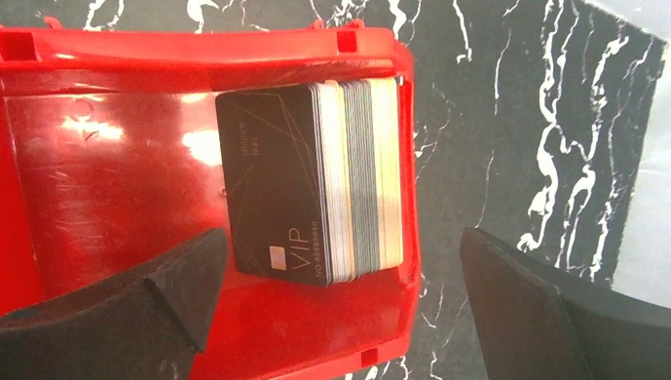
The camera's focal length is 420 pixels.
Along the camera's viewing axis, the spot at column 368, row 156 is 154mm out.
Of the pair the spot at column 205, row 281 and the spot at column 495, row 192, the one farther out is the spot at column 495, row 192.
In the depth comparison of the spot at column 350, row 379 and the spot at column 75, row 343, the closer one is the spot at column 75, row 343.
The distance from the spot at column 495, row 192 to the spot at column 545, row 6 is 126mm.
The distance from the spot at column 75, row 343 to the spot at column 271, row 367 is 90mm.
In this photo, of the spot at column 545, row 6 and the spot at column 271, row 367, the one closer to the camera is the spot at column 271, row 367.
